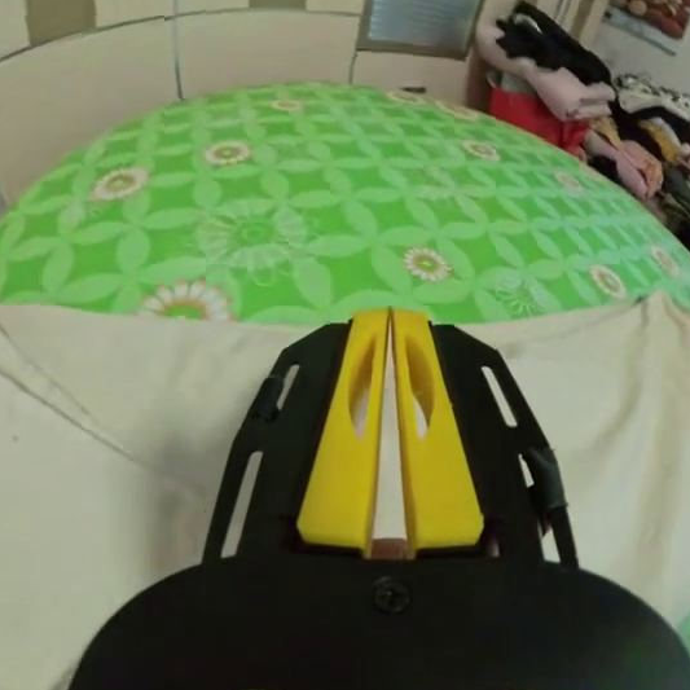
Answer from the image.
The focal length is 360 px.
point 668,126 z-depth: 106.1 cm
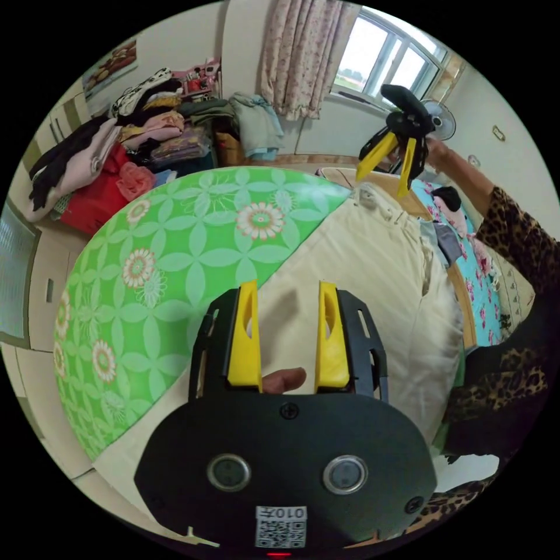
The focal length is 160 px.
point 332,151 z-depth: 161.9 cm
